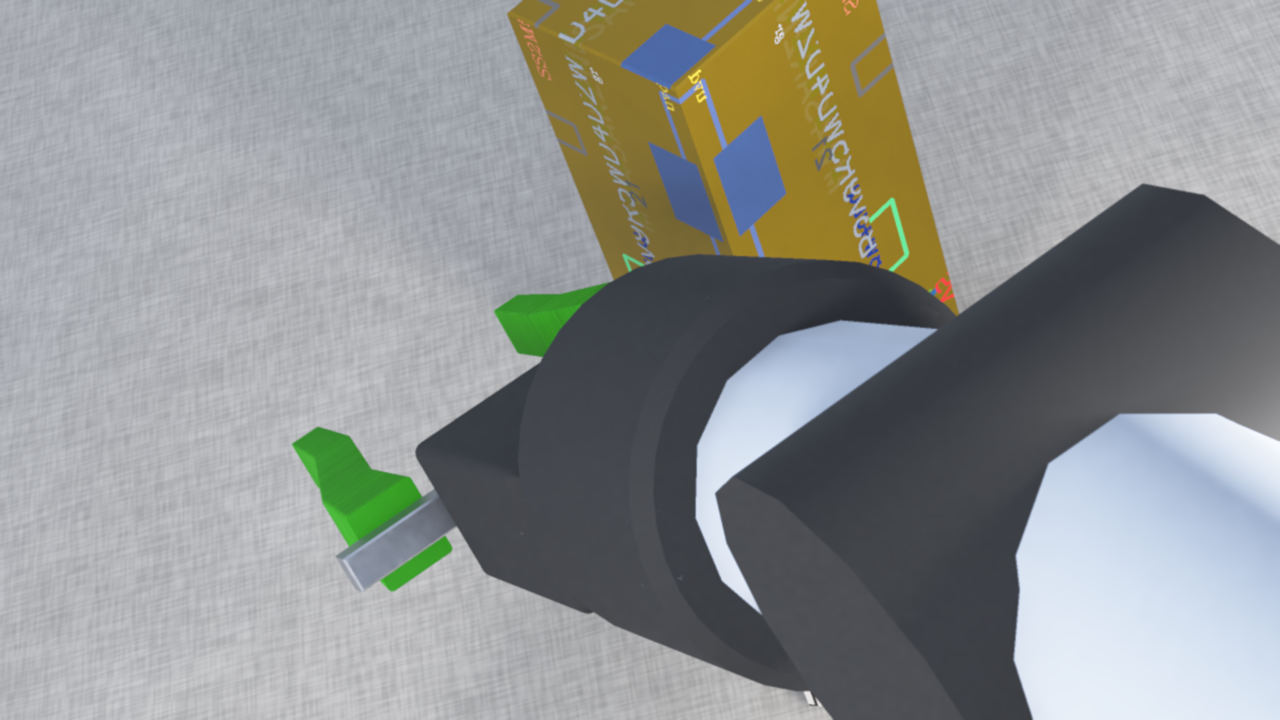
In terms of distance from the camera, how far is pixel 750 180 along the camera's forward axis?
2.195 ft

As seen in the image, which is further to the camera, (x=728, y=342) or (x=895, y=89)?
(x=895, y=89)

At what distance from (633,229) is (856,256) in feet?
0.214

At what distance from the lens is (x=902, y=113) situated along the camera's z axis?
704 millimetres

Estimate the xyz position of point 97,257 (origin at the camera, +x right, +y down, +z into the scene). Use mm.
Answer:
(-211, -40, 960)

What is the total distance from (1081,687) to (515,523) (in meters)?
0.185

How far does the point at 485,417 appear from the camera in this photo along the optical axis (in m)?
0.496

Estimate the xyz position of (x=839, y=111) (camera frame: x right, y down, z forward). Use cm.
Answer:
(5.5, -6.9, 68.4)

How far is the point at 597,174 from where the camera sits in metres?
0.706

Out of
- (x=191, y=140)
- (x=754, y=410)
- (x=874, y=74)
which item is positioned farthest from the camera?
(x=191, y=140)

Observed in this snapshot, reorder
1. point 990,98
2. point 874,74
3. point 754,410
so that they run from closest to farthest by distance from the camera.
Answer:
point 754,410
point 874,74
point 990,98

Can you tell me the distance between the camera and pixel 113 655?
814 millimetres

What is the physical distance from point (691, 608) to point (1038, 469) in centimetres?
10.0

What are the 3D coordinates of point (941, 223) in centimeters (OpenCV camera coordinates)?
(10.3, -4.7, 84.5)

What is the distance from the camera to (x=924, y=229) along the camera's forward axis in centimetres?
73.4

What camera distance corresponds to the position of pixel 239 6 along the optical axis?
105.0 centimetres

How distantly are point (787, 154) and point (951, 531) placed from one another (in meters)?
0.368

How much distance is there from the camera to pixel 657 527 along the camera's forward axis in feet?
1.321

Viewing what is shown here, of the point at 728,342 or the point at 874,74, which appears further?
the point at 874,74

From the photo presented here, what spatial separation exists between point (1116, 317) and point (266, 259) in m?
0.635

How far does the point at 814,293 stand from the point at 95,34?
0.717 meters

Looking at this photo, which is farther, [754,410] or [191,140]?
[191,140]

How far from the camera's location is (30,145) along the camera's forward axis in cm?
102.3
